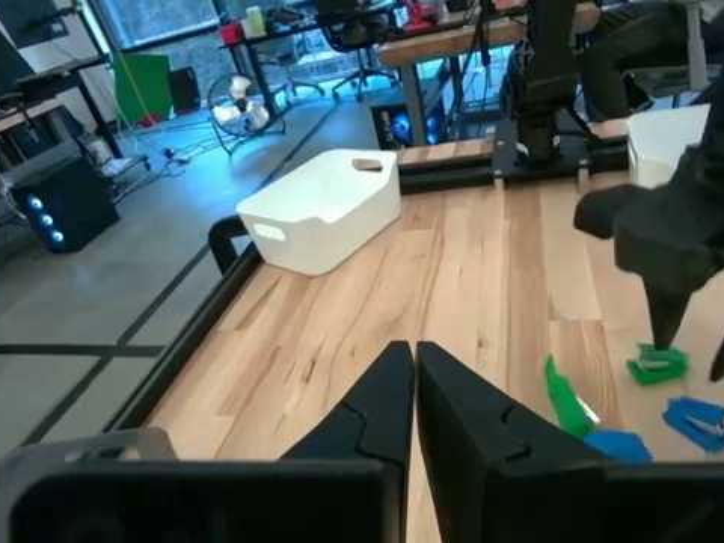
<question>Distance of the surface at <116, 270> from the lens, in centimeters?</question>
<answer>Roughly 284 cm.</answer>
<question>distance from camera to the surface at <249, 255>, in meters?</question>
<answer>Roughly 0.66 m.</answer>
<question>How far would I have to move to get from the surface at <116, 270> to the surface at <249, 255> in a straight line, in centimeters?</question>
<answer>Estimated: 252 cm.</answer>
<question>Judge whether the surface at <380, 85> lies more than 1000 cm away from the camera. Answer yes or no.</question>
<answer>no</answer>
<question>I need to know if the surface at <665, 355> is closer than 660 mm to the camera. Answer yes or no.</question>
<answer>yes</answer>
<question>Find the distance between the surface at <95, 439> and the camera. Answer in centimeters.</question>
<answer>Around 34 cm.</answer>
